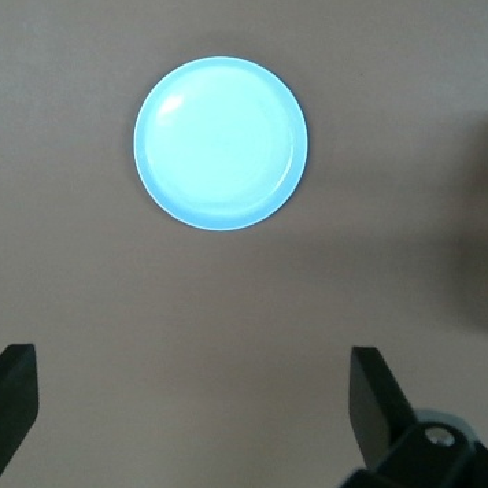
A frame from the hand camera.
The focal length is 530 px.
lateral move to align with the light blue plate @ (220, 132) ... right by 0.1 inches
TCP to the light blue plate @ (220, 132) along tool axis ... 16.7 inches
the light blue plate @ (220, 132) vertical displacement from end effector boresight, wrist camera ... up by 2.9 inches
